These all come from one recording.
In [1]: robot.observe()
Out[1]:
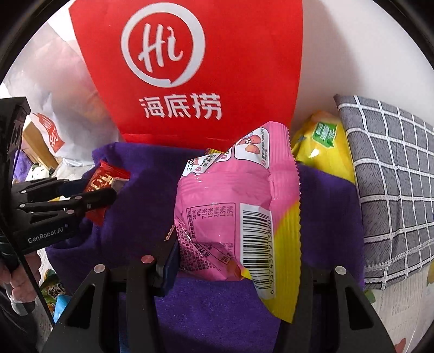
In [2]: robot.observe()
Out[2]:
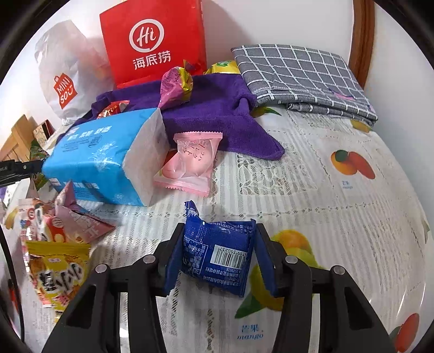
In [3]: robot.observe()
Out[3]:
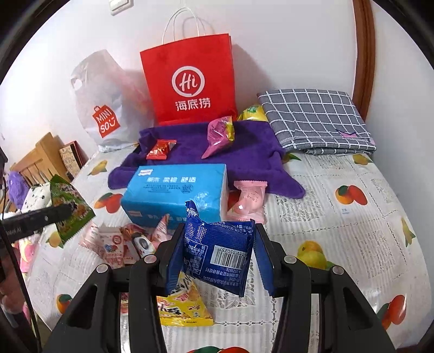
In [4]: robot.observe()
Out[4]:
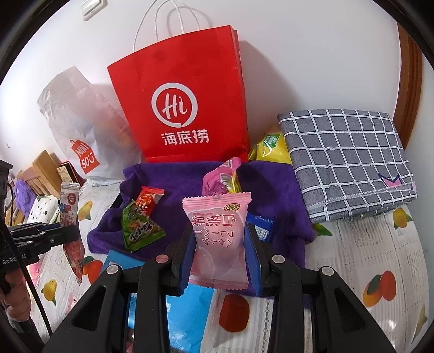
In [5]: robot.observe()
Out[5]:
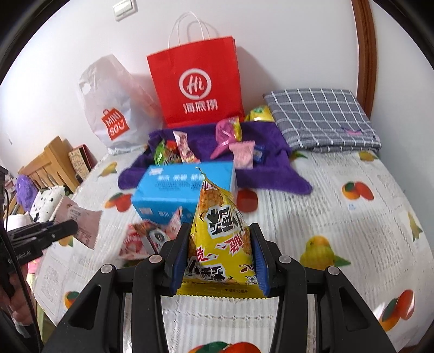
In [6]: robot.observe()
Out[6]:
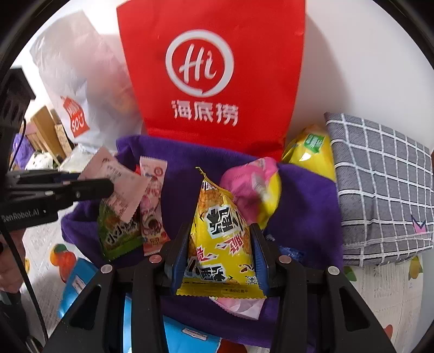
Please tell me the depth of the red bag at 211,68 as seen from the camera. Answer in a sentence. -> The estimated depth of the red bag at 211,68 from the camera is 5.9 inches.
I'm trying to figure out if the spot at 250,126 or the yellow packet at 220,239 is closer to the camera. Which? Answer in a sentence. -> Of the yellow packet at 220,239 and the spot at 250,126, the one nearer the lens is the yellow packet at 220,239.
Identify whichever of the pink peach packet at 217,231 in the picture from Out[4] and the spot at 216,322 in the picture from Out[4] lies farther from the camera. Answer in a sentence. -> Of the pink peach packet at 217,231 in the picture from Out[4] and the spot at 216,322 in the picture from Out[4], the more remote from the camera is the spot at 216,322 in the picture from Out[4].
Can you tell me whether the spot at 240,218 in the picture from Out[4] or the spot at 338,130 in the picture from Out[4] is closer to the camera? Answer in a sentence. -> Weighing the spot at 240,218 in the picture from Out[4] against the spot at 338,130 in the picture from Out[4] for camera distance, the nearer is the spot at 240,218 in the picture from Out[4].
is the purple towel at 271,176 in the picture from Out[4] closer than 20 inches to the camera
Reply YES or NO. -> YES
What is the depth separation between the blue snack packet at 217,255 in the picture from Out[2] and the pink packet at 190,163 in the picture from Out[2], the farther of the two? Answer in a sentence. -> The pink packet at 190,163 in the picture from Out[2] sits deeper in the scene than the blue snack packet at 217,255 in the picture from Out[2], by 2.3 inches.
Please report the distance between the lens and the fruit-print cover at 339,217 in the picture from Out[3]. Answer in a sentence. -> The fruit-print cover at 339,217 in the picture from Out[3] lies at roughly 8.7 inches from the camera.
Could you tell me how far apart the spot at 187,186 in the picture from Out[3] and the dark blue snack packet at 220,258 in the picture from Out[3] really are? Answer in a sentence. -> The 3D distance between the spot at 187,186 in the picture from Out[3] and the dark blue snack packet at 220,258 in the picture from Out[3] comes to 5.5 inches.
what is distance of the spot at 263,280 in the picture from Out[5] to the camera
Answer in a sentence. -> The camera depth at the spot at 263,280 in the picture from Out[5] is 2.8 inches.
